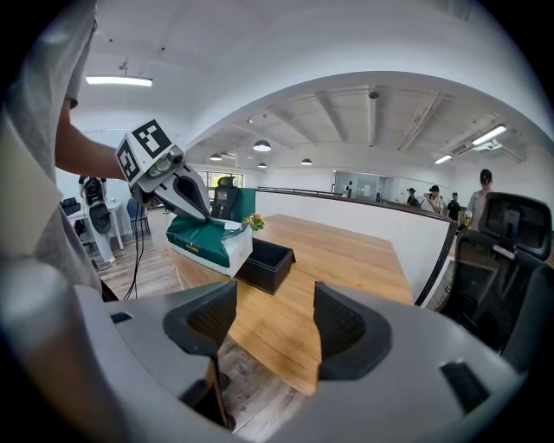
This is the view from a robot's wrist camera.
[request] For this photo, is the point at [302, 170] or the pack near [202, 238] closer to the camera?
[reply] the pack near [202, 238]
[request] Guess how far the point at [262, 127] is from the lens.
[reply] 4.31 m
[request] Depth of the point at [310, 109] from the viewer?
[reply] 3.34 m
